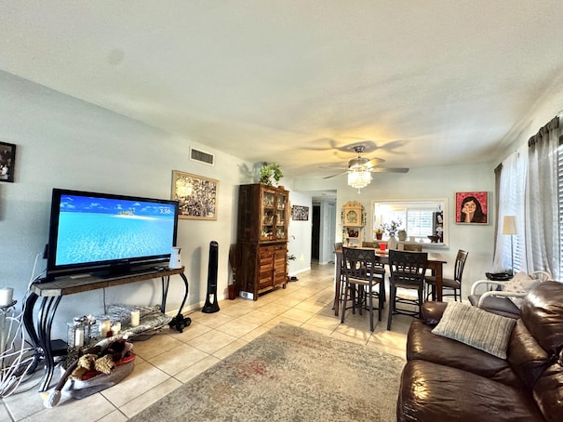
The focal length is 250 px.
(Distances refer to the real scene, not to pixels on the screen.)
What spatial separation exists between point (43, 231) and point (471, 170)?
609cm

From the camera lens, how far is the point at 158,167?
3.26 meters

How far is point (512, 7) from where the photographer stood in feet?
4.34

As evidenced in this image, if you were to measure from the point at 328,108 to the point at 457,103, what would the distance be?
118cm

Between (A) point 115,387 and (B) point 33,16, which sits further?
(A) point 115,387

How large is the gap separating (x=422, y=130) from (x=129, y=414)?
12.6 feet

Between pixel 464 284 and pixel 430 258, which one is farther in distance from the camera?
pixel 464 284

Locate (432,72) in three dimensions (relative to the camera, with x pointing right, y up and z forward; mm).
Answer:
(1121, 1034, 1901)

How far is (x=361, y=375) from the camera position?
2.17m

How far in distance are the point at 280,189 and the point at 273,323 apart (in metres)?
2.53

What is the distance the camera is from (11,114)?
7.05ft

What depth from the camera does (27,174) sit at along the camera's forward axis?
7.32 feet

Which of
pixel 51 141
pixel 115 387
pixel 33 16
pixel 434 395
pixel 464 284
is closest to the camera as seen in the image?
pixel 434 395

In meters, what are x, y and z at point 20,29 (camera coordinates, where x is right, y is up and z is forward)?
(-1.61, 1.12, 1.60)

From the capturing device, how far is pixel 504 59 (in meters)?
1.72

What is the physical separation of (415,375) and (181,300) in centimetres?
304

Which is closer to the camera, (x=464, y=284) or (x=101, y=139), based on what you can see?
(x=101, y=139)

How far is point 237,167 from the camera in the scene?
460cm

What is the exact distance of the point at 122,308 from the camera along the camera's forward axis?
2699 mm

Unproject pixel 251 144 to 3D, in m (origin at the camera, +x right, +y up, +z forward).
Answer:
(-0.44, 0.98, 3.76)

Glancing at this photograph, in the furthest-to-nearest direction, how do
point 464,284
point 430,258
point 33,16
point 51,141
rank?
point 464,284, point 430,258, point 51,141, point 33,16

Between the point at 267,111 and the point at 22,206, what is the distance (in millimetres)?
2346

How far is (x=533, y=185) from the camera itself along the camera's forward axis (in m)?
2.40
